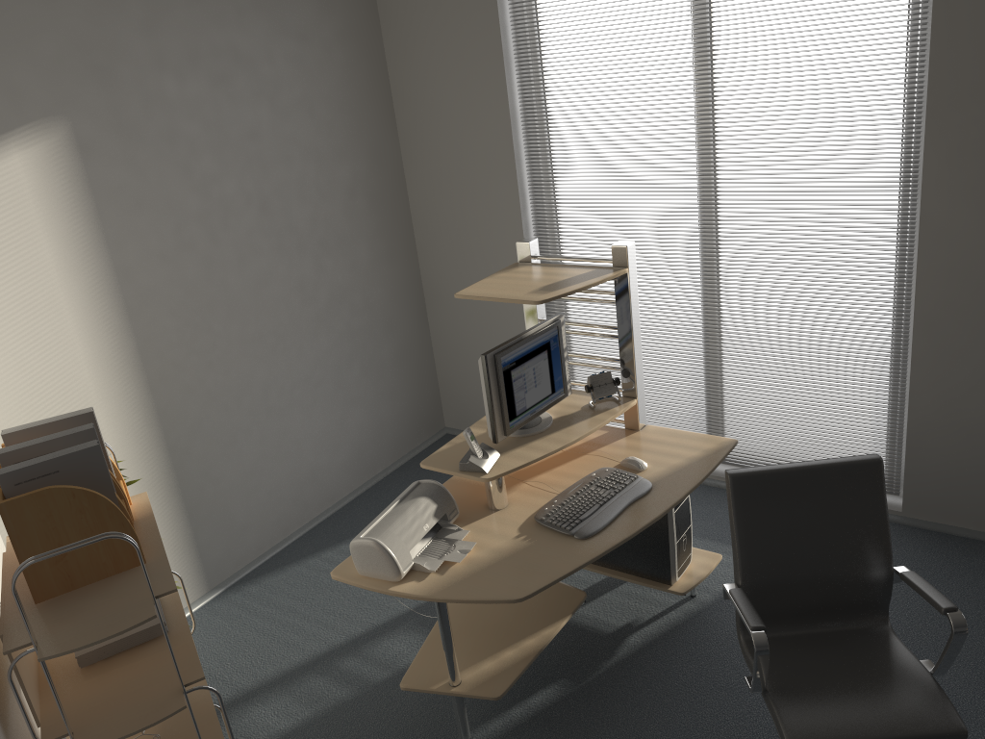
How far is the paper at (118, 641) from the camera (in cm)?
223.3
